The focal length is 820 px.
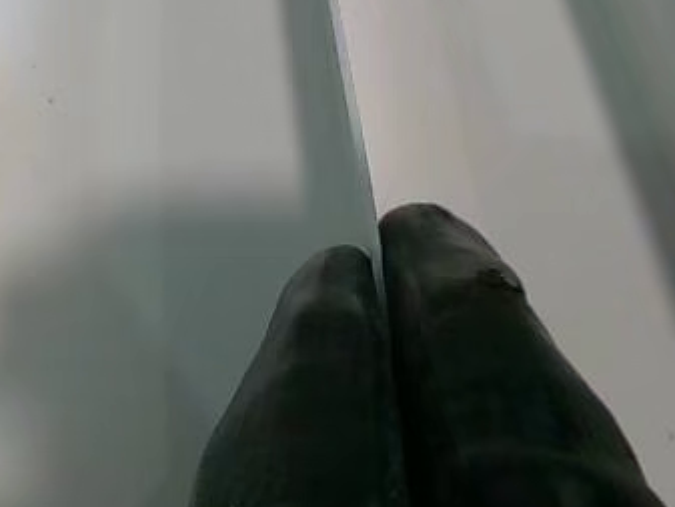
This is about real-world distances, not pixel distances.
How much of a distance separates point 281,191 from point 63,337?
4.2 cm

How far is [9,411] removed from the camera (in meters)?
0.12

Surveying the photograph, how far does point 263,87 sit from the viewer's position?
145mm

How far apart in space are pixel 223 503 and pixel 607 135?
0.09 m

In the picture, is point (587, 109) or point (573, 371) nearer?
point (573, 371)

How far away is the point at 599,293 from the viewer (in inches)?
4.68

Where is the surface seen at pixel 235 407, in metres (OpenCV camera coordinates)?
(-0.009, 0.013, 0.072)

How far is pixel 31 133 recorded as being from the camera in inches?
5.87

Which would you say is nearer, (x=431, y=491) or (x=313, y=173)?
(x=431, y=491)

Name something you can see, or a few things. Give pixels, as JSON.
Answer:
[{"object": "raised rib", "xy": [321, 3]}]

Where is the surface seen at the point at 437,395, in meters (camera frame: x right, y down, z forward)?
(0.008, 0.011, 0.067)

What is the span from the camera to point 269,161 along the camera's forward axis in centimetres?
13.7

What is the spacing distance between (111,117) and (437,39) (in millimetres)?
62

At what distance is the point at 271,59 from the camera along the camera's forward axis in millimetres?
147

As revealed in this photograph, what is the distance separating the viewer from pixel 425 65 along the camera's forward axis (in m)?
0.14

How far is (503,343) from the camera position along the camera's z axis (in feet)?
0.23

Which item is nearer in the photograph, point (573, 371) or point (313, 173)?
point (573, 371)

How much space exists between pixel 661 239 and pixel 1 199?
11.0 centimetres
